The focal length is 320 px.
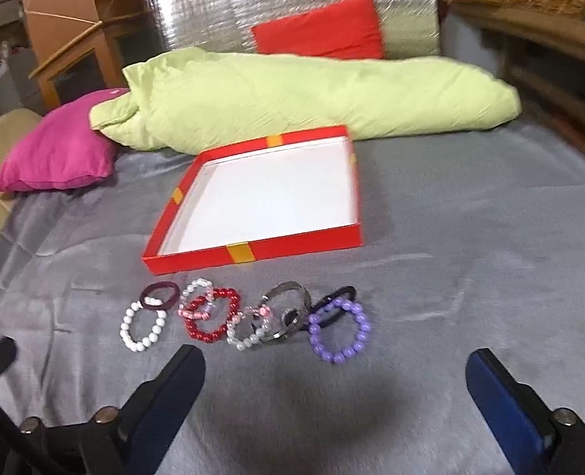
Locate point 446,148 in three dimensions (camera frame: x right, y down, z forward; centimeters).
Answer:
(26.2, -15.9, 48.9)

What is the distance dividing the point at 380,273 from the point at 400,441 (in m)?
0.16

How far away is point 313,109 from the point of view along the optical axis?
0.52m

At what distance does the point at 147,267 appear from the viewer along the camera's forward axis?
41.6 cm

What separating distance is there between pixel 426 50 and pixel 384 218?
848mm

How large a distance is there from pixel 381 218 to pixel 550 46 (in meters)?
0.47

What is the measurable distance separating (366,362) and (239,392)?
0.358 ft

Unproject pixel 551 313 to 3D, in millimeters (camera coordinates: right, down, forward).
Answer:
(234, 67, 212)

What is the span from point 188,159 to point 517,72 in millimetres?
1071

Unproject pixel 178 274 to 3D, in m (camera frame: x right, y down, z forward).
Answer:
(-0.145, 0.045, 0.382)

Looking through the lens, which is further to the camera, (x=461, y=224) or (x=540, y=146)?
(x=540, y=146)

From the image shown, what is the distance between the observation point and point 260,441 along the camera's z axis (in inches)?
8.12

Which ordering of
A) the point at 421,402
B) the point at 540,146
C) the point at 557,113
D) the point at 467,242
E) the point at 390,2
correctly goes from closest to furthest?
1. the point at 421,402
2. the point at 467,242
3. the point at 540,146
4. the point at 557,113
5. the point at 390,2

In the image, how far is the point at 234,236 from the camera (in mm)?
404

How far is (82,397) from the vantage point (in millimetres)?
271

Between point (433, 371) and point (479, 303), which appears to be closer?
point (433, 371)

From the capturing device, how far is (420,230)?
341mm

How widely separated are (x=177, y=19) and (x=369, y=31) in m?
0.70

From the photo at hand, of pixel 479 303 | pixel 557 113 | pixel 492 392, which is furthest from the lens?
pixel 557 113

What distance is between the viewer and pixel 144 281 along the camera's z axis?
15.47 inches

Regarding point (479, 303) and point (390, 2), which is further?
point (390, 2)

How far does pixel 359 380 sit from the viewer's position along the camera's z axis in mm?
226

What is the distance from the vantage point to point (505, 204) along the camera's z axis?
0.34 meters
